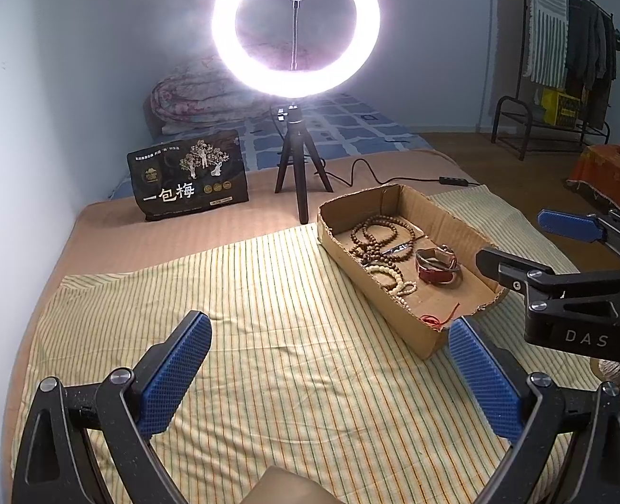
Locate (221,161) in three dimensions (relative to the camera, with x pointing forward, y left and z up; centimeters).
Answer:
(52.7, 17.1, 17.2)

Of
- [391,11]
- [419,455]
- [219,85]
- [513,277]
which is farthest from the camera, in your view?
[391,11]

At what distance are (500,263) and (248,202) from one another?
0.512 m

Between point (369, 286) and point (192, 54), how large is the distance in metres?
1.346

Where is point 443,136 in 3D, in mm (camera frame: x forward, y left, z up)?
(1806, -937, 810)

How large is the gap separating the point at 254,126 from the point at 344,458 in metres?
1.080

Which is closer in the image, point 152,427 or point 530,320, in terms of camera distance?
point 152,427

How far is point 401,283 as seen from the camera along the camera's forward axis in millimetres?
366

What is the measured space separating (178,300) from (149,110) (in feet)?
3.448

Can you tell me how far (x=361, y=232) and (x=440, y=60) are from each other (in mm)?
1802

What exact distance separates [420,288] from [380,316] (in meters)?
0.071

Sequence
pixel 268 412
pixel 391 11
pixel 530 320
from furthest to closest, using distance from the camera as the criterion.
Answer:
1. pixel 391 11
2. pixel 268 412
3. pixel 530 320

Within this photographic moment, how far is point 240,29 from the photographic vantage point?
0.352 meters

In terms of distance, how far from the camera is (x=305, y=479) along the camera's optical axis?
0.210m

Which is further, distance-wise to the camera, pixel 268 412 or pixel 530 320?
pixel 268 412

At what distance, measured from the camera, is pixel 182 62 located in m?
1.010

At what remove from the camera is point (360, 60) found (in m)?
0.376

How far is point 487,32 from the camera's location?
4.470ft

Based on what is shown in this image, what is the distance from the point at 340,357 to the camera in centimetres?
31.0

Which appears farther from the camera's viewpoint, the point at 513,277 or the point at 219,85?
the point at 219,85

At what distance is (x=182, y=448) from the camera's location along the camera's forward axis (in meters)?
0.231

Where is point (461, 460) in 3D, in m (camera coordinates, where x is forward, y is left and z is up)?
(0.202, -0.141, -0.206)

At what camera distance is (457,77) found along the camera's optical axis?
5.242 ft
